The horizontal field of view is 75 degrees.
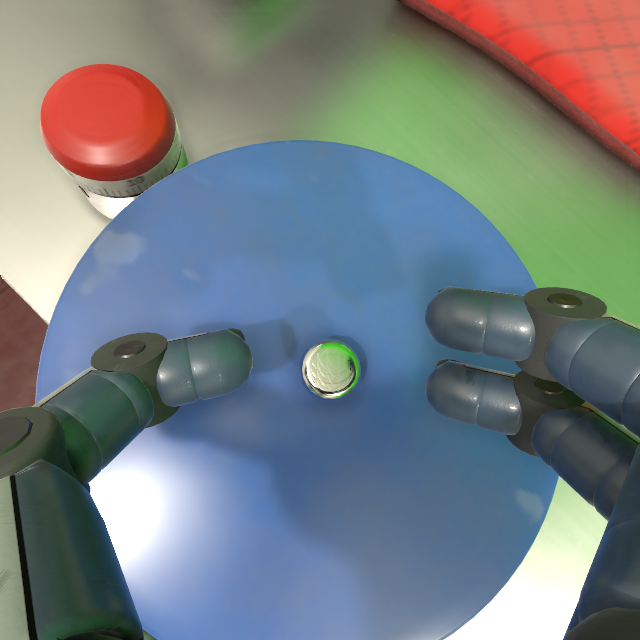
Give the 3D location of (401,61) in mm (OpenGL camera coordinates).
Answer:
(59, 187, -299)

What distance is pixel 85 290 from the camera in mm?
149

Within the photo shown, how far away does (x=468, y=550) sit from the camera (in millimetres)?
147

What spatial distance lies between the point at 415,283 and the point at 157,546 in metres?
0.131

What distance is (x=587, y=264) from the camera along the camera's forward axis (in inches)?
11.17

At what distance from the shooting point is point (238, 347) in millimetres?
109

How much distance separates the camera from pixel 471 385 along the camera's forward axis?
10.6 centimetres

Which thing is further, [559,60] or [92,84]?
[559,60]

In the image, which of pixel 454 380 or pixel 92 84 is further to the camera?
pixel 92 84

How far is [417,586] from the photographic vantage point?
142 mm

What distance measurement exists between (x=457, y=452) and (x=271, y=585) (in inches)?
3.12

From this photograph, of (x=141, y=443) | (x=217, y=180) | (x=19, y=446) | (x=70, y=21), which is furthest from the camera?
(x=70, y=21)

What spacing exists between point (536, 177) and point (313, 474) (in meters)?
0.266

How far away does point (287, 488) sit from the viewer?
0.142 meters

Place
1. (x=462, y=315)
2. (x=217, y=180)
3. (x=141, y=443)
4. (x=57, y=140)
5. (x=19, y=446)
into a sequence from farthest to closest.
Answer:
(x=57, y=140) → (x=217, y=180) → (x=141, y=443) → (x=462, y=315) → (x=19, y=446)

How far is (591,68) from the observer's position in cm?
28.6

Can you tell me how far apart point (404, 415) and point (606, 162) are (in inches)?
11.04

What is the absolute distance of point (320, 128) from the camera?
0.278 m

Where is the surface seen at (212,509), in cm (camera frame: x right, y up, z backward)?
(-3.6, -6.3, -13.8)

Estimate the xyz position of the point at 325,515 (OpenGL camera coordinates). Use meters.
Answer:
(0.002, -0.067, -0.142)

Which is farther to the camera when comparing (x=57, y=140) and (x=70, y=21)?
(x=70, y=21)

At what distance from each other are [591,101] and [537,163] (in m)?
0.051
